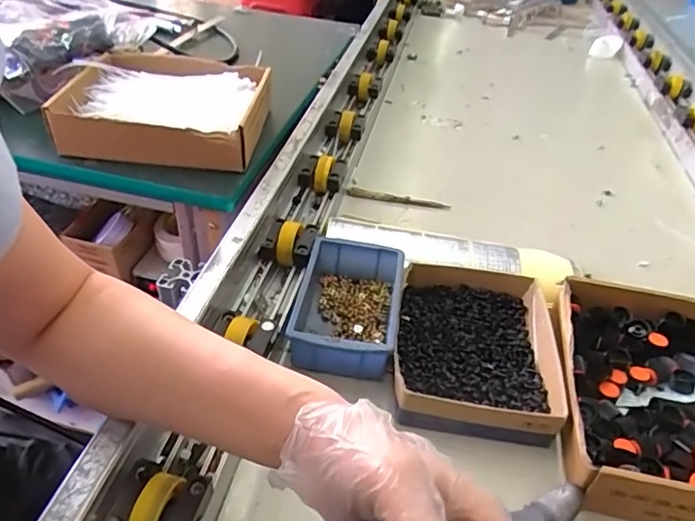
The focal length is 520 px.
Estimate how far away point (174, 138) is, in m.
0.587
